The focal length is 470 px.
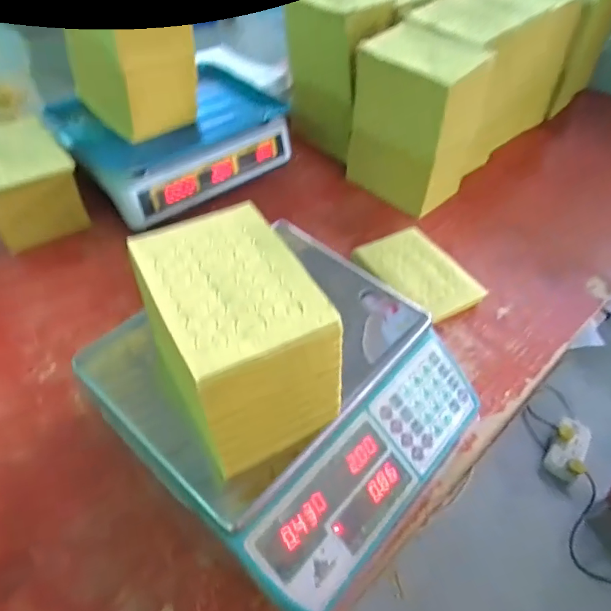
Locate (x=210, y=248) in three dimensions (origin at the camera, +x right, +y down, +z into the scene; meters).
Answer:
(-0.082, -0.049, 0.406)

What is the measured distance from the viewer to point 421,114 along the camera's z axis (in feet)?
2.196

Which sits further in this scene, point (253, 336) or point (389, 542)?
point (389, 542)

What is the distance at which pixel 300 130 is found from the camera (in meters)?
0.939

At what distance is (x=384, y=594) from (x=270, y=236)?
1130mm

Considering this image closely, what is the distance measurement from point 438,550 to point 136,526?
1.015 m

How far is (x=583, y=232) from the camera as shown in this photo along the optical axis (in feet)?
2.616

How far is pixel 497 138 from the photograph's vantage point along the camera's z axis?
846mm

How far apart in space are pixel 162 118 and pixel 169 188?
112 millimetres

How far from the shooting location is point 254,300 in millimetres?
369

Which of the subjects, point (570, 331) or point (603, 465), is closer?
point (570, 331)

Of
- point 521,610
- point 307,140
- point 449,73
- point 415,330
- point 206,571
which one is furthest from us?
point 521,610

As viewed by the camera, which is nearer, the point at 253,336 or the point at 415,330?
the point at 253,336

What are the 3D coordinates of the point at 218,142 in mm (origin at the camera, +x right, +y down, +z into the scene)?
(-137, -258, 748)

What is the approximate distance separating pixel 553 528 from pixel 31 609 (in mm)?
1313

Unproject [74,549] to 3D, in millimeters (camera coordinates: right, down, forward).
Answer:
(-215, 228, 441)

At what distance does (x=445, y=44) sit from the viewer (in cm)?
66.4

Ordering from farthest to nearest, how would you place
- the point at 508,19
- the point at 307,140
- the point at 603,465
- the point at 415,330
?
the point at 603,465 → the point at 307,140 → the point at 508,19 → the point at 415,330

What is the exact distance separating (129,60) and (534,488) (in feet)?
4.711

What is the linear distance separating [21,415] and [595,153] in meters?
1.098

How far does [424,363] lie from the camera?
0.505 meters

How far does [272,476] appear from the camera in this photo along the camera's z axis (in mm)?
396

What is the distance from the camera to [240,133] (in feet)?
2.498
